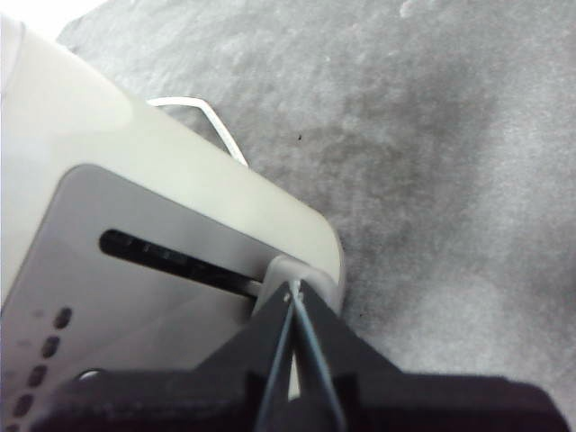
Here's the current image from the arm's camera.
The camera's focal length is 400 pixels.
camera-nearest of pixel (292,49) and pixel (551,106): Pixel (551,106)
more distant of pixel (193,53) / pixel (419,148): Pixel (193,53)
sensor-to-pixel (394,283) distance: 7.7 in
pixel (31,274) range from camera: 3.8 in
